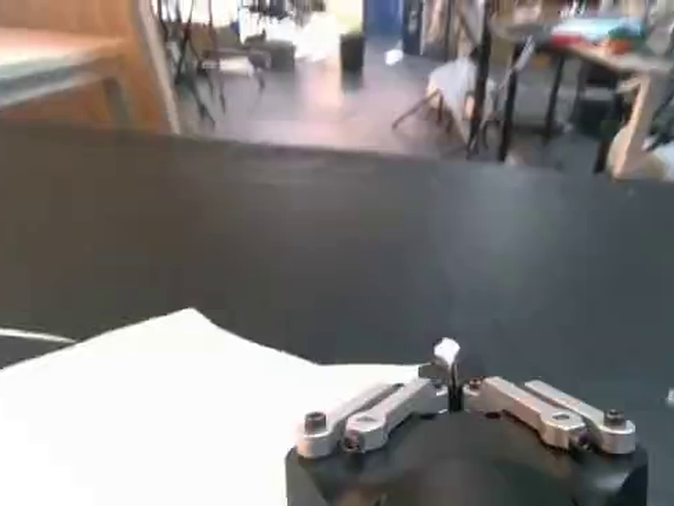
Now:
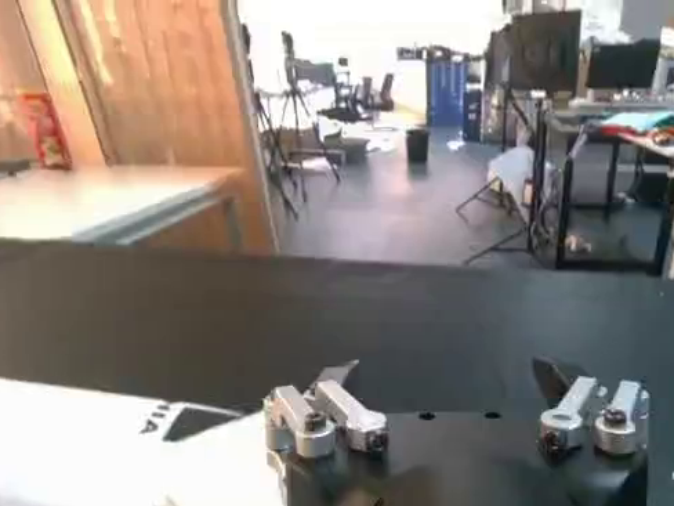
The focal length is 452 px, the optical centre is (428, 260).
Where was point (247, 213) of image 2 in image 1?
[139, 100]
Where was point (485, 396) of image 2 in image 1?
[422, 302]
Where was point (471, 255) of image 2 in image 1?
hidden
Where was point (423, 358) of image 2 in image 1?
[341, 257]
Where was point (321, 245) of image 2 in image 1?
hidden
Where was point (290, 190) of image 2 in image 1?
[207, 94]
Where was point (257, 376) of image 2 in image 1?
[103, 277]
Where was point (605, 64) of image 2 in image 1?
out of view
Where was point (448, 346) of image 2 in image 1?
[375, 242]
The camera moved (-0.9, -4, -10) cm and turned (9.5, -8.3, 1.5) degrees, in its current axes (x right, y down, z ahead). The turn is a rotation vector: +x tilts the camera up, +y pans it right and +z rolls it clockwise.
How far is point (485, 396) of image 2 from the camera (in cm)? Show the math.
In image 1: (422, 302)
Lens distortion: small
With the camera's turn undone = (422, 302) rotated by (-9.5, 8.3, -1.5) degrees = (491, 380)
Disparity in y = 380 - 396 = -16 px
Pixels from centre = 380 - 260 = 120 px
Depth = (focal length * move down - pixels from centre * move ahead) / disparity = (452 * (-4) - 120 * (-10)) / (-16) = (-1808 - (-1200)) / (-16) = -608 / (-16) = 38.0 cm
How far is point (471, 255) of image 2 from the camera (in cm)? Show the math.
In image 1: hidden, so can't triangulate
Depth by eye ≈ 289.3 cm
